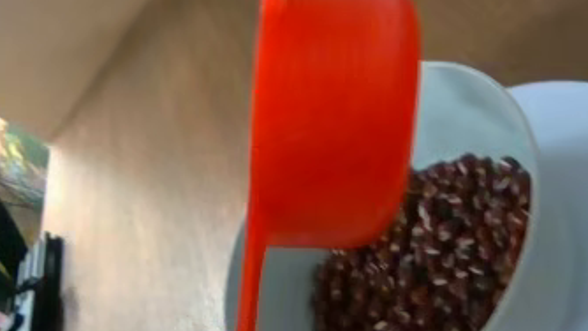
(1) Is the spot at pixel x=76, y=236 more in the foreground than the spot at pixel x=495, y=141? Write 1 for yes and 0 for no.
Solution: 0
(2) The spot at pixel x=537, y=268 is how far from the camera? Use millimeters.
Solution: The spot at pixel x=537, y=268 sits about 140 mm away.
(3) How far does the camera sit from the spot at pixel x=536, y=238? Use millimeters.
Solution: Its depth is about 136 mm.
(4) Range to the spot at pixel x=270, y=191? Use millimeters.
Solution: Depth: 101 mm.
